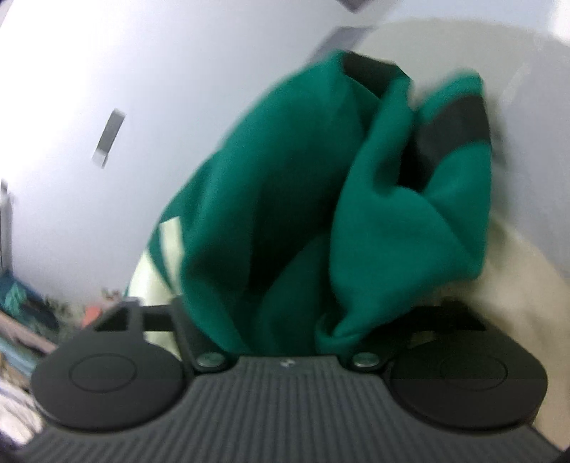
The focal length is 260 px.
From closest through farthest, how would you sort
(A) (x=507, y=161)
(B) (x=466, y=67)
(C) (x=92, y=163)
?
(A) (x=507, y=161), (B) (x=466, y=67), (C) (x=92, y=163)

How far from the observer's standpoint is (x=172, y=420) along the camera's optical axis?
0.034 m

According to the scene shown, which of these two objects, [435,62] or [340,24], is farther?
[340,24]

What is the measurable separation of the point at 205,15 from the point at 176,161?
855mm

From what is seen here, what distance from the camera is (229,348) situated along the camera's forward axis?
62mm

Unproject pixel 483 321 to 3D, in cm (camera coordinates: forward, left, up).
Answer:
(6.5, -6.7, -3.6)

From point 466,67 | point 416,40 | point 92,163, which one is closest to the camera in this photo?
point 466,67

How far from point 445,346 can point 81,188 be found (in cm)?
181.2

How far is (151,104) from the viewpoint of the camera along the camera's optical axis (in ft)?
3.925

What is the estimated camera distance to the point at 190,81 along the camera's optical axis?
1203 millimetres

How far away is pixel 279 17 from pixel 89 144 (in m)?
1.315

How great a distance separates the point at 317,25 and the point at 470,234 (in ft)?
5.198

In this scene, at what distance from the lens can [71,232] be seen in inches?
53.28

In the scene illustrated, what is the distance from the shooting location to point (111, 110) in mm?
1139

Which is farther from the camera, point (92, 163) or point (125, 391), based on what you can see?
point (92, 163)

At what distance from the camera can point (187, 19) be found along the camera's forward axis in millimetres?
1029

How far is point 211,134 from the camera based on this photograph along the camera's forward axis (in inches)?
53.87

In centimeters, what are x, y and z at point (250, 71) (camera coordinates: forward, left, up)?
(126.0, 19.5, 78.6)

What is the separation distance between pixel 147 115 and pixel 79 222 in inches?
34.39

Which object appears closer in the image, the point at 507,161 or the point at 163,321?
the point at 163,321

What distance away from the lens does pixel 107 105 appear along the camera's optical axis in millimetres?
1119

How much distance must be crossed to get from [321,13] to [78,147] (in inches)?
64.69

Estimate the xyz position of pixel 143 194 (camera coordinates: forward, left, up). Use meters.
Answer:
(1.407, 0.867, 0.131)
